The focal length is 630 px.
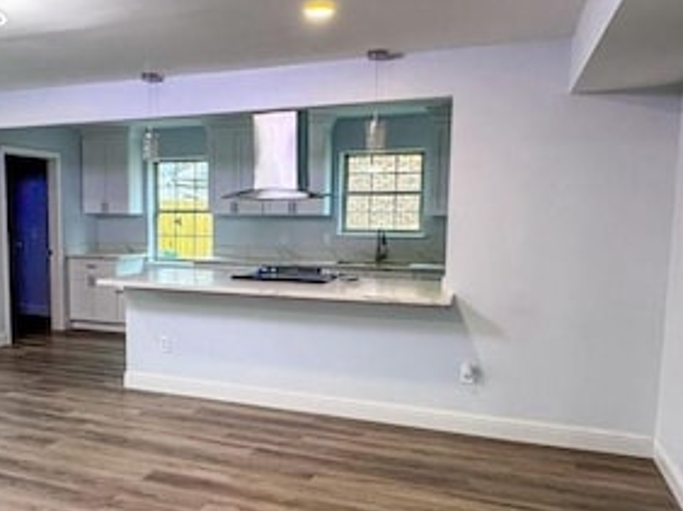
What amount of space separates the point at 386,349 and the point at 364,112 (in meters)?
2.48

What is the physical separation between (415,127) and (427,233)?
1.06m

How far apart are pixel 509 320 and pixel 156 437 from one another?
7.46 ft

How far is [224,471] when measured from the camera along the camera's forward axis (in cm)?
329

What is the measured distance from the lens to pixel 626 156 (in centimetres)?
383

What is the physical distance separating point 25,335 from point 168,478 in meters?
4.26

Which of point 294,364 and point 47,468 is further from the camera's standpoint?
point 294,364

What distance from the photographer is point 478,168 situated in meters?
4.00

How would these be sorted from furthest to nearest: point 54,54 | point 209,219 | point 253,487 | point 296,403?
point 209,219 > point 296,403 > point 54,54 > point 253,487

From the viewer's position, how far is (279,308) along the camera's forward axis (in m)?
4.37

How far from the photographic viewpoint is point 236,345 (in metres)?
4.50

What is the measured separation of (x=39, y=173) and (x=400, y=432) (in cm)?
518

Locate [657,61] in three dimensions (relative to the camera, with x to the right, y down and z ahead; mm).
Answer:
(1369, -857, 3148)

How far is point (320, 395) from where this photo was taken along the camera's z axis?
4.33m

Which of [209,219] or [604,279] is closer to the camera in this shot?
[604,279]

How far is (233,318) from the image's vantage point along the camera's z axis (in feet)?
14.7

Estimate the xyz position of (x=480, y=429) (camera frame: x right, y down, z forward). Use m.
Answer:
(0.82, 1.10, 4.06)

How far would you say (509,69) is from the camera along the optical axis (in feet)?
12.9

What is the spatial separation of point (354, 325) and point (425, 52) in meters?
1.77

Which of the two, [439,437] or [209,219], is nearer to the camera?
[439,437]

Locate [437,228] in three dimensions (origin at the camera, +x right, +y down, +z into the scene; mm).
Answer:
(878, -244, 6557)

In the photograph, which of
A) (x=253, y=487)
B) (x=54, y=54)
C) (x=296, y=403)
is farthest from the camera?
(x=296, y=403)

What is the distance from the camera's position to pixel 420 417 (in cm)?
416
